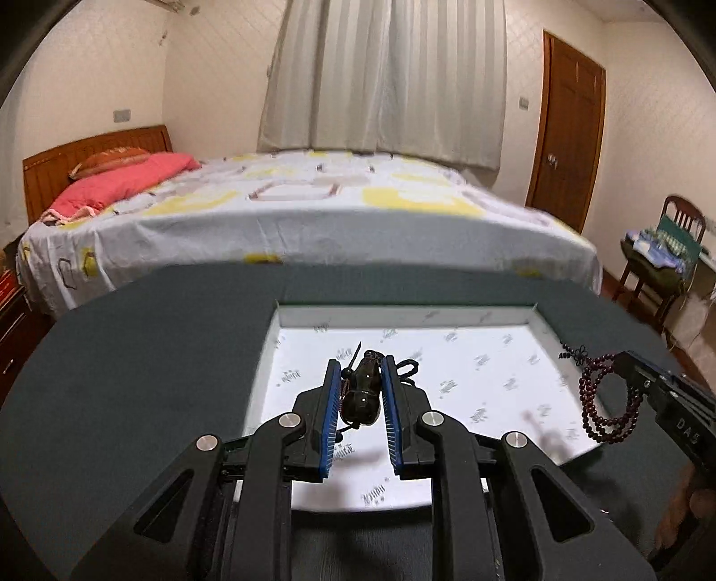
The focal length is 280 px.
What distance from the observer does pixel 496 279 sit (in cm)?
48.7

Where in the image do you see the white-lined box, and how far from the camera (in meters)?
[487, 322], 0.325 meters

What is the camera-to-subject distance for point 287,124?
4.931 feet

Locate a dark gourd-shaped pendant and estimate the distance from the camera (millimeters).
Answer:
[361, 393], 115 millimeters

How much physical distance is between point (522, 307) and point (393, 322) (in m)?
0.176

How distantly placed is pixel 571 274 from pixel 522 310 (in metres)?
0.395

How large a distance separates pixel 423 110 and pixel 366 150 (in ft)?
1.582

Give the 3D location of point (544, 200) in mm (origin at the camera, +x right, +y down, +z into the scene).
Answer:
(1544, -829, 1823)

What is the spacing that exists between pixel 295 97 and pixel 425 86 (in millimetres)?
850

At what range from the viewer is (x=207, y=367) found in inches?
9.99

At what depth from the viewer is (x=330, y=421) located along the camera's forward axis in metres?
0.080

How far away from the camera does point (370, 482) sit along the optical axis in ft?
0.552

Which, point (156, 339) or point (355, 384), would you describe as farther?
point (156, 339)

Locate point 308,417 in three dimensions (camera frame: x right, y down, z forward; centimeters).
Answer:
(-1.7, 3.7, 8.0)

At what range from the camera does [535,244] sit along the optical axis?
51.1cm

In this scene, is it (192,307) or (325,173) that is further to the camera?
(325,173)

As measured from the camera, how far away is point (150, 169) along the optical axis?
3.005 feet

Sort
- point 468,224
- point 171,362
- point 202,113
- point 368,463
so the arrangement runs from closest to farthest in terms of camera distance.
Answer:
point 368,463 → point 171,362 → point 468,224 → point 202,113

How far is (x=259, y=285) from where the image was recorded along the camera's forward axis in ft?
1.348

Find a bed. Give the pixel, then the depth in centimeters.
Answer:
(313, 209), 49.2 centimeters
